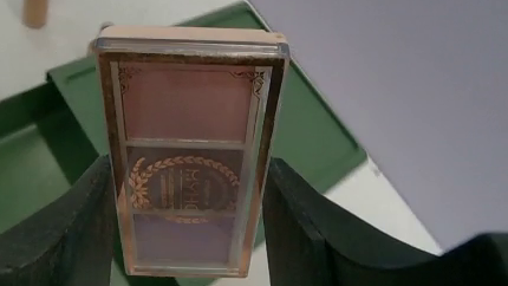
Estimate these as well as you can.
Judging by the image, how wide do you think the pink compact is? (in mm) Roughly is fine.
43 mm
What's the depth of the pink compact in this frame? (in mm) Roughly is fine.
114 mm
